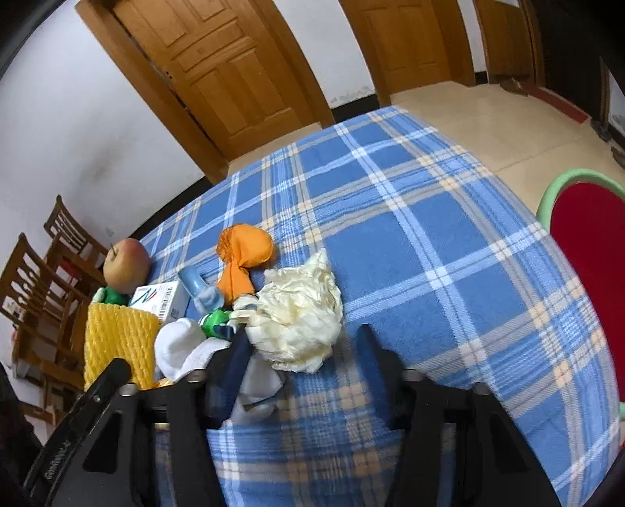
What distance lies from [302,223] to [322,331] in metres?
0.11

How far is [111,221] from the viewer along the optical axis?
5.188 feet

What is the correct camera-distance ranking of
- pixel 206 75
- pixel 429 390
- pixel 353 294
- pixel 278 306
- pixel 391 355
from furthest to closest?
1. pixel 206 75
2. pixel 353 294
3. pixel 278 306
4. pixel 391 355
5. pixel 429 390

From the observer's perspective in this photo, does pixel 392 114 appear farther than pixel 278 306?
Yes

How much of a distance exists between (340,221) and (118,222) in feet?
7.35

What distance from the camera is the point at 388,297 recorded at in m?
0.13

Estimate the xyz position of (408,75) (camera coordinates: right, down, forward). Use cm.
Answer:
(79.4, -151.8, 132.8)

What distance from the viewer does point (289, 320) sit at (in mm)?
103

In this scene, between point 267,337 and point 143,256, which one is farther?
point 143,256

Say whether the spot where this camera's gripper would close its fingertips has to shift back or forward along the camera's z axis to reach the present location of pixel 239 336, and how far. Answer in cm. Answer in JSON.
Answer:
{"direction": "back", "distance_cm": 2.8}

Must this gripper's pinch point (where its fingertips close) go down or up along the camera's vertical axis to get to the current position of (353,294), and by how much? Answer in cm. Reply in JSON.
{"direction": "up", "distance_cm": 2.0}

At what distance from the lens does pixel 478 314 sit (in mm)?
103

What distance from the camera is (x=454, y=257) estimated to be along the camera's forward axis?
12.6 cm

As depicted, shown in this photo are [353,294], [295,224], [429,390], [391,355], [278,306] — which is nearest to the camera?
[429,390]

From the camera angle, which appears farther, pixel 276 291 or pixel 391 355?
pixel 276 291

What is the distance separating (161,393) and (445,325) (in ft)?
0.43

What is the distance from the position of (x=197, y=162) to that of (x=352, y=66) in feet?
4.07

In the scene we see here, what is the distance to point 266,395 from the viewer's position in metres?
0.11

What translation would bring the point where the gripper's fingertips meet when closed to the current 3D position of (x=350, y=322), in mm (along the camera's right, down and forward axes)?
(24, -5, 4)

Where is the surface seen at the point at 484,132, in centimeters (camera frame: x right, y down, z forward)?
(96.9, -73.5, 89.7)

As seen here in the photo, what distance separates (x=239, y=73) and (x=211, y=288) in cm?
176.1

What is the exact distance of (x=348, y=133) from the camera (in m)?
0.25

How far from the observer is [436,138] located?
0.19m

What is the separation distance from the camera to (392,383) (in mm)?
72

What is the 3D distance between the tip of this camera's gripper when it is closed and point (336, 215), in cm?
9.5

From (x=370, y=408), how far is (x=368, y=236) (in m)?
0.11

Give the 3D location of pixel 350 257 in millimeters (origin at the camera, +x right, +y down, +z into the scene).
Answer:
(28, -6, 158)
